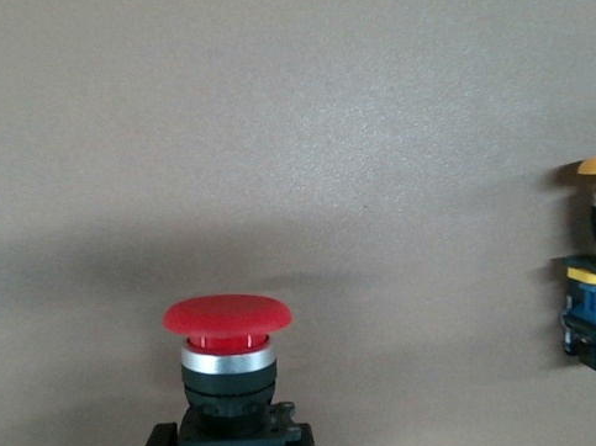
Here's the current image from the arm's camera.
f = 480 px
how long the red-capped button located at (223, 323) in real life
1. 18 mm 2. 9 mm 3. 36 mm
3
